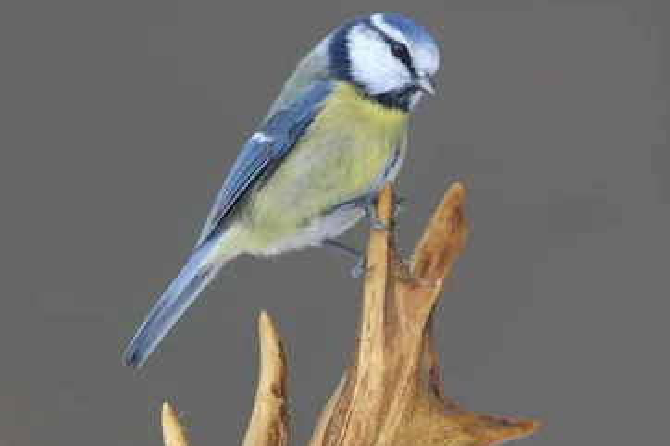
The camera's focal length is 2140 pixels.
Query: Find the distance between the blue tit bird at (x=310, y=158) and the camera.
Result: Close to 60 cm.
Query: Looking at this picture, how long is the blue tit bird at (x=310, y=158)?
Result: I'd say 12 cm.
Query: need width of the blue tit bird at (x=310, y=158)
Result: About 4 cm, judging by the image.
